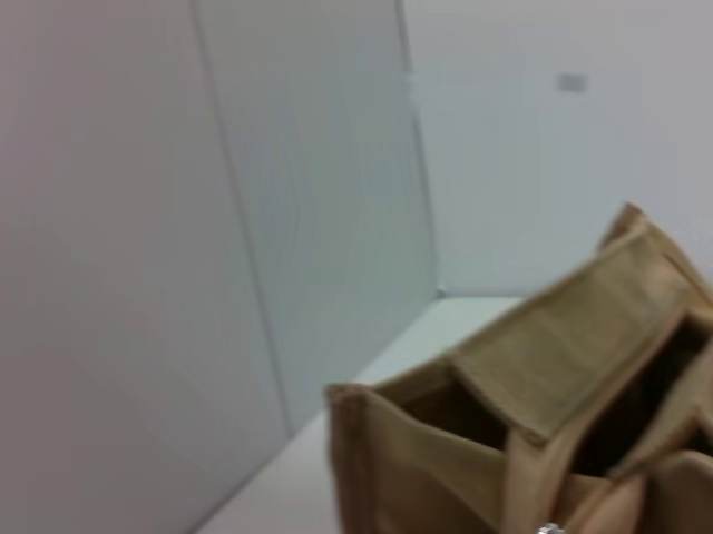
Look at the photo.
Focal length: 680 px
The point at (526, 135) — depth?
approx. 823 mm
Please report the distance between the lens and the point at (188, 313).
approx. 504 mm
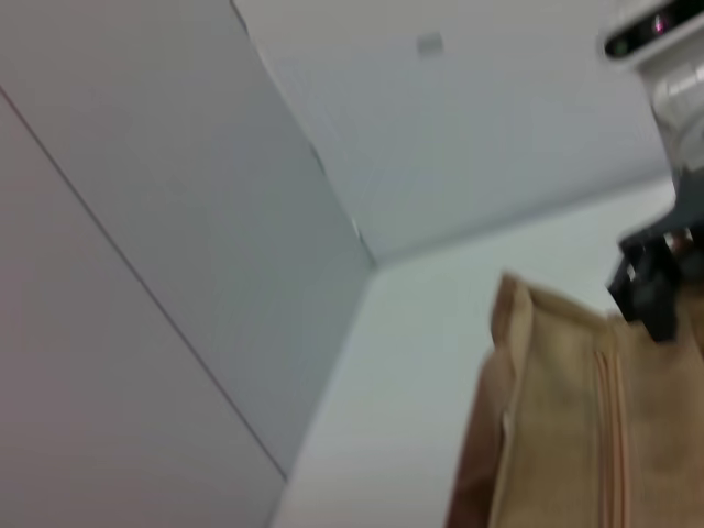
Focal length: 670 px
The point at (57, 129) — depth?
approx. 505 mm
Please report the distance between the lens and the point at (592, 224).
approx. 754 mm
